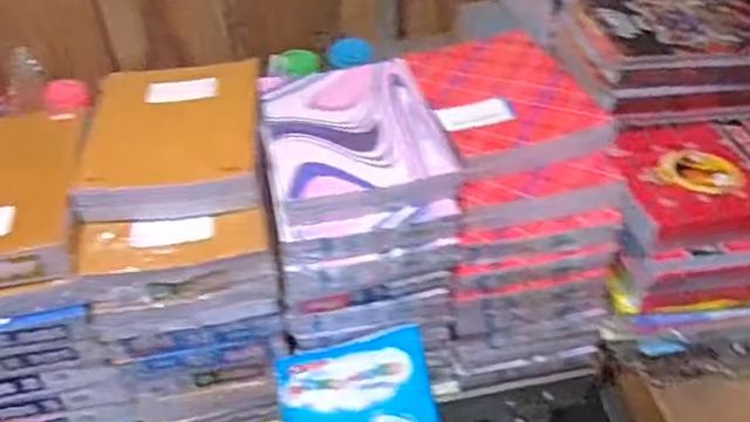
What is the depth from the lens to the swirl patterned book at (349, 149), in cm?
69.9
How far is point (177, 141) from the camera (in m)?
0.690
